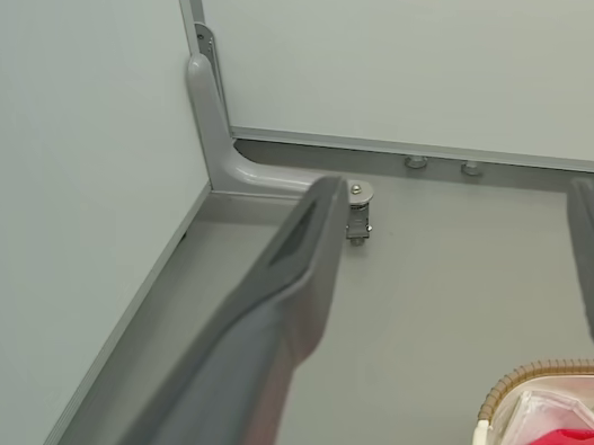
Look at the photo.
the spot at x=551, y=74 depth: 73.1 centimetres
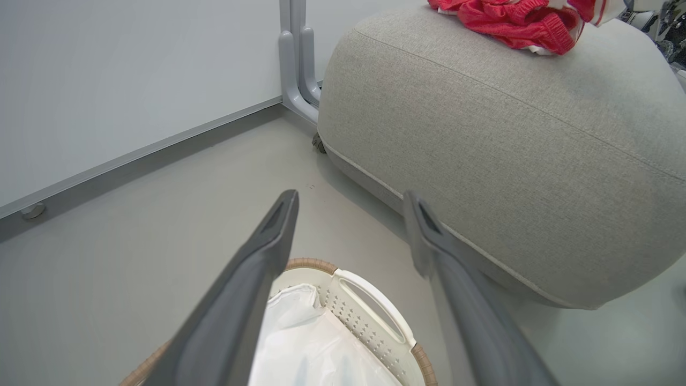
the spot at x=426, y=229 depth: 9.9 centimetres
